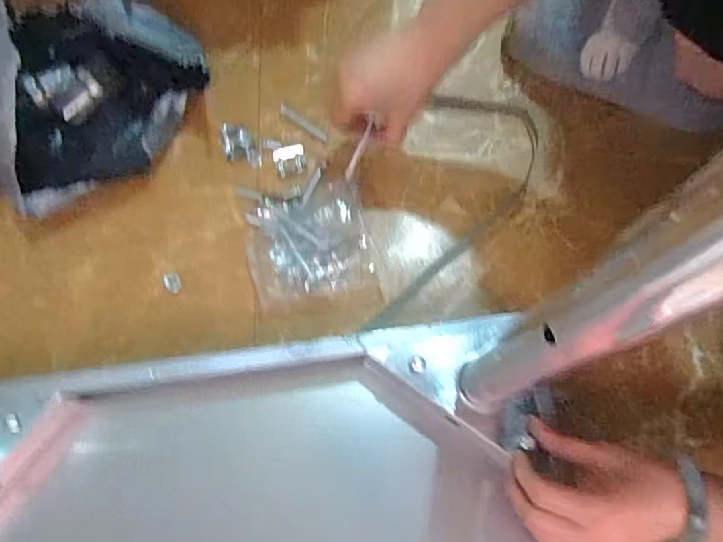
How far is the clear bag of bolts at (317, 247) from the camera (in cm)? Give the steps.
Endpoints: (247, 253), (366, 230)
Actual size ≈ 10.7 cm
Size in pixels = sqrt((366 - 247)^2 + (253 - 230)^2) = 121 px
Focal length ≈ 530 px
Distance from the camera = focal length * actual size / size in pixels = 530 * 10.7 / 121 = 46.9 cm
